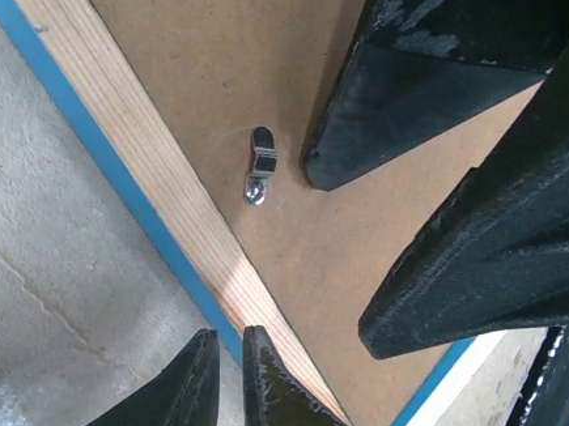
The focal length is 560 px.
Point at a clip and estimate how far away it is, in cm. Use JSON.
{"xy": [259, 165], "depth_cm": 16.1}
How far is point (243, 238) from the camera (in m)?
0.165
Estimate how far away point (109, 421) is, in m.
0.085
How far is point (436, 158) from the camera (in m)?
0.208
